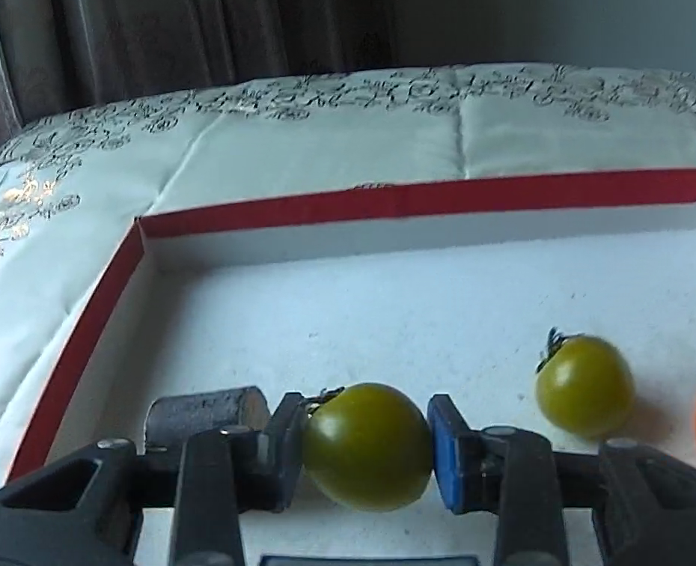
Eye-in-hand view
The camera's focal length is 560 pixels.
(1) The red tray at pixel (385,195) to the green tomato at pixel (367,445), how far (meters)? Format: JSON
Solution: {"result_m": 0.157}
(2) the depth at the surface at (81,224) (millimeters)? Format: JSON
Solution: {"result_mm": 348}
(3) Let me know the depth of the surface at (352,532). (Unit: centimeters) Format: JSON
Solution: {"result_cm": 16.5}
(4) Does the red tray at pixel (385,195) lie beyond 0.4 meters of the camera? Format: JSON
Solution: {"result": false}
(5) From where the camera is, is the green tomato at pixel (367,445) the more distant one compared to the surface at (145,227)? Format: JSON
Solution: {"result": false}
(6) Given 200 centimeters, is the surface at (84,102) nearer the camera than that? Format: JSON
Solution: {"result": true}
